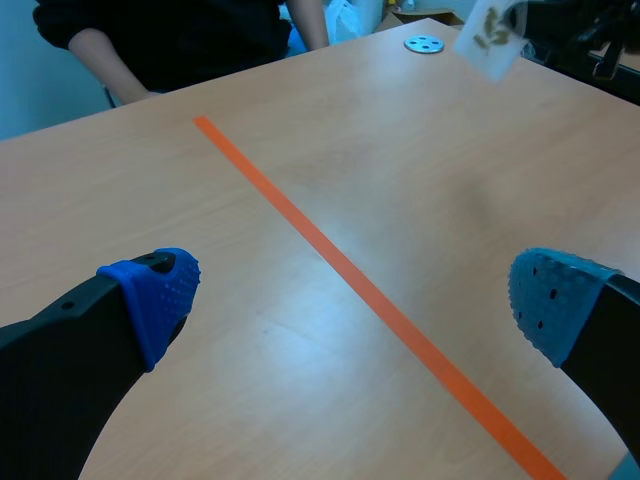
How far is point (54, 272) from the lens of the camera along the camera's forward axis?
386 millimetres

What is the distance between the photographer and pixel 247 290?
14.77 inches

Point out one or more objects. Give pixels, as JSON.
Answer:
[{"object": "card", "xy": [489, 37]}]

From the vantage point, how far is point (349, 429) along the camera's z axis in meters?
0.296

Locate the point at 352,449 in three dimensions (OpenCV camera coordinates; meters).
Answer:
(0.021, 0.149, 0.288)

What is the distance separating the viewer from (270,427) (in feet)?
0.974

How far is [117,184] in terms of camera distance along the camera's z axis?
467 millimetres

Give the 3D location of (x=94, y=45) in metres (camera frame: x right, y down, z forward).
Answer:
(-0.464, -0.410, 0.788)

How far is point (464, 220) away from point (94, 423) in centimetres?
42.1

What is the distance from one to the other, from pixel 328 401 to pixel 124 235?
0.276 metres

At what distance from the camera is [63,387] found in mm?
71

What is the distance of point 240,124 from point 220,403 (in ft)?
1.255

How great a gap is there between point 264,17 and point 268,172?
0.557 m

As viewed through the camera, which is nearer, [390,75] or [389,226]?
[389,226]

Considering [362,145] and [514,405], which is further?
[362,145]

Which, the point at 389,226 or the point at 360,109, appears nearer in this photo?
the point at 389,226

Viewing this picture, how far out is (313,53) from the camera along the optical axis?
0.696 meters

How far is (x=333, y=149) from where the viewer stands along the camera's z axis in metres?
0.519
